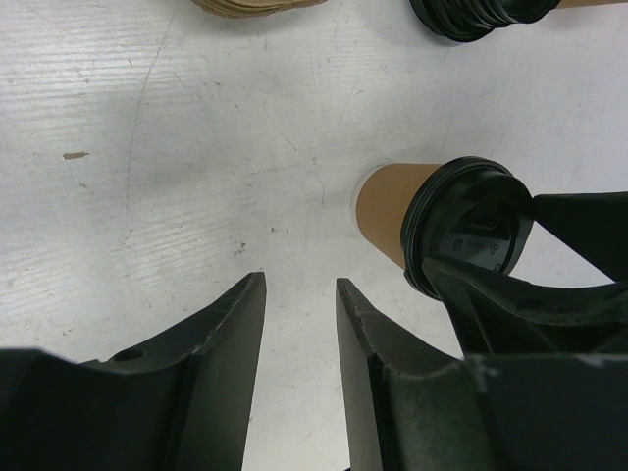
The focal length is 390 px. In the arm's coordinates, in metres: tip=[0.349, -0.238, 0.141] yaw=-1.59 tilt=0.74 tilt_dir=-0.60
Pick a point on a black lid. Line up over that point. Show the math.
Black lid: pixel (469, 213)
Where the gripper would land: (223, 216)
Gap right in the picture ~ 0.114 m
Gap up in the picture ~ 0.013 m
Picture right, in the arm's axes = (cos(yaw), sin(yaw)) = (cos(-1.59), sin(-1.59)) = (-0.019, -1.000)
Picture up, in the arm's axes = (-sin(yaw), cos(yaw)) = (1.000, -0.019)
Move = gap right * picture right + gap up * picture up = 0.114 * (-0.019, -1.000) + 0.013 * (1.000, -0.019) = (0.011, -0.114) m
Target = tip + move = (0.349, -0.238) + (0.011, -0.114) = (0.360, -0.352) m
Length of the move = sqrt(0.011**2 + (-0.114)**2) = 0.115 m
Lined up to begin with (within 0.02 m)? 0.115 >= 0.02, so no
